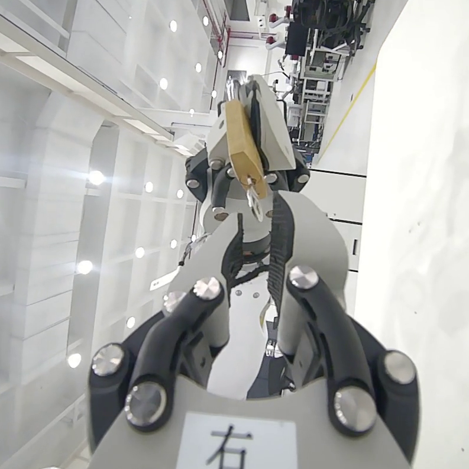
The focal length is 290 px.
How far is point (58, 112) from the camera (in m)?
3.263
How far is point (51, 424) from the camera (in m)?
3.496
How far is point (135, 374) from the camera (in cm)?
6.4
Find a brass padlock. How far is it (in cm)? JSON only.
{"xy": [242, 143], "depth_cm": 13.3}
